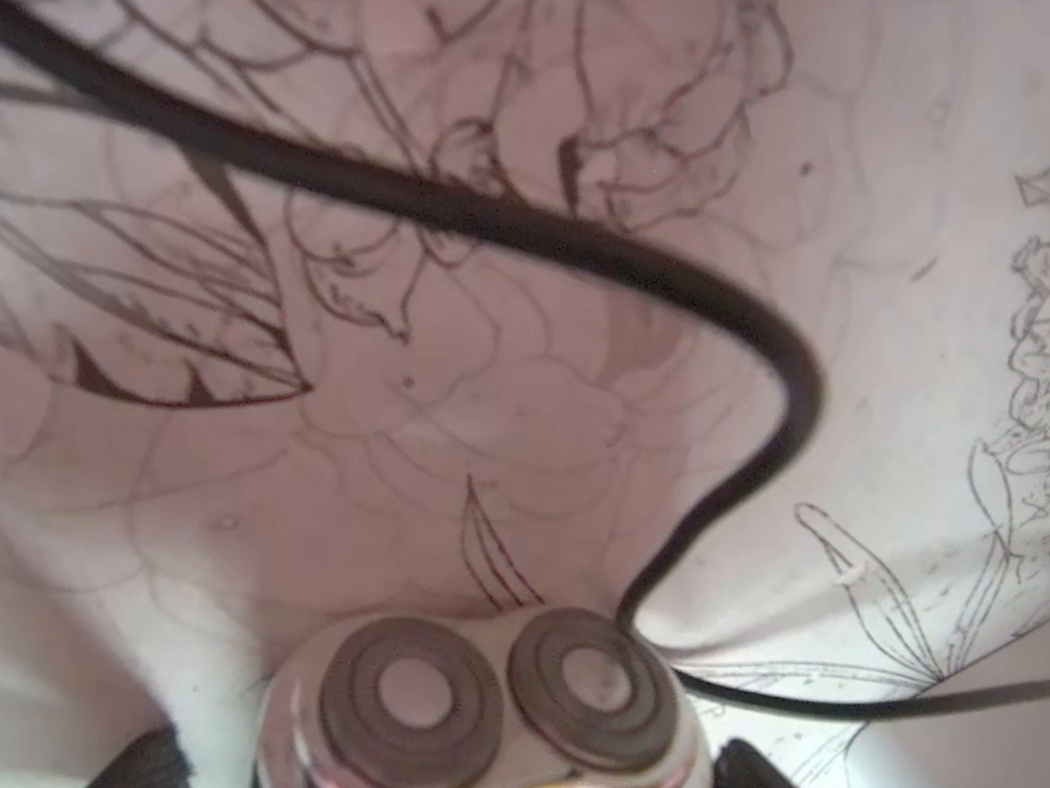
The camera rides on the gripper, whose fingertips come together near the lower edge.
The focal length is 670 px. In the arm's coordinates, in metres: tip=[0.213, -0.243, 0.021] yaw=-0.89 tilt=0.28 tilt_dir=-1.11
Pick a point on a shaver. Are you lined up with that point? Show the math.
Shaver: pixel (484, 710)
Where the gripper would land: (449, 776)
Gap right in the picture ≈ 0.002 m
Gap up in the picture ≈ 0.024 m
Picture right, in the arm's axes = (cos(yaw), sin(yaw)) = (cos(-0.89), sin(-0.89)) = (0.629, -0.777)
Picture up, in the arm's axes = (-sin(yaw), cos(yaw)) = (0.777, 0.629)
Move = gap right × picture right + gap up × picture up = 0.002 × (0.629, -0.777) + 0.024 × (0.777, 0.629) = (0.020, 0.014) m
Goal = tip + move = (0.213, -0.243) + (0.020, 0.014) = (0.233, -0.229) m
Length of the move = √(0.020² + 0.014²) = 0.024 m
Lined up (within 0.02 m)? 0.024 ≥ 0.02, so no
